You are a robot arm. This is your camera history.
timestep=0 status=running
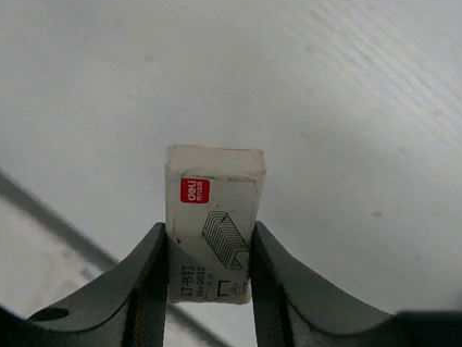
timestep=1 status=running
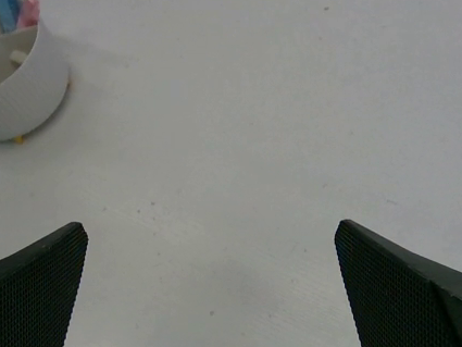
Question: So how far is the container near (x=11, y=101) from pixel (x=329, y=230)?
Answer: That's roughly 33.5 cm.

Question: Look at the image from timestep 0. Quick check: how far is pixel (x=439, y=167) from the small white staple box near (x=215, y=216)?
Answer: The distance is about 13.3 cm.

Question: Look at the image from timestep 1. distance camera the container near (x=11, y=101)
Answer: Roughly 41.7 cm.

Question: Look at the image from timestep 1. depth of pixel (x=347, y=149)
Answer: 43.2 cm or so.

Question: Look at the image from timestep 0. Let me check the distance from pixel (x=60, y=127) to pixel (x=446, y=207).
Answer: Around 20.1 cm.

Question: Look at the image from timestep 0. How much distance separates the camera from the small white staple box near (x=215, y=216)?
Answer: About 13.3 cm.

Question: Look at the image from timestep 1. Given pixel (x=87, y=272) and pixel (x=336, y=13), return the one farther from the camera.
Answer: That would be pixel (x=336, y=13).

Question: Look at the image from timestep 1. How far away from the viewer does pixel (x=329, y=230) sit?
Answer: About 39.8 cm.

